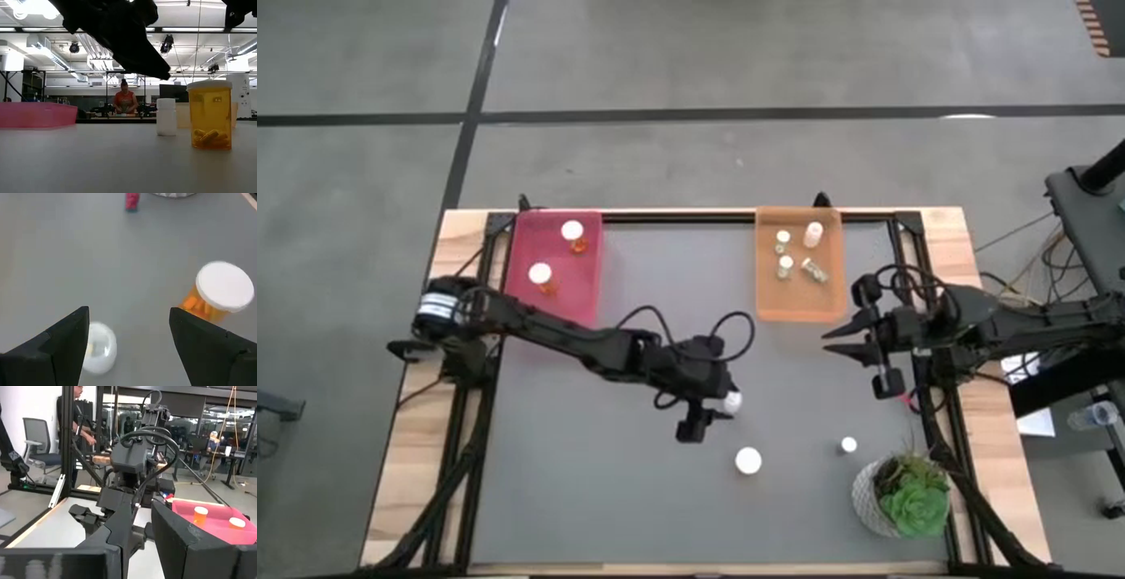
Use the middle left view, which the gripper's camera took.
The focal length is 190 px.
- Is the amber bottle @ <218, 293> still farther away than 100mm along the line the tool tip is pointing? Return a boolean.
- False
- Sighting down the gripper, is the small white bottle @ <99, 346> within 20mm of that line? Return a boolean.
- False
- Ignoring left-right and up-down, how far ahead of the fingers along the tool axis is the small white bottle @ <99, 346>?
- 14mm.
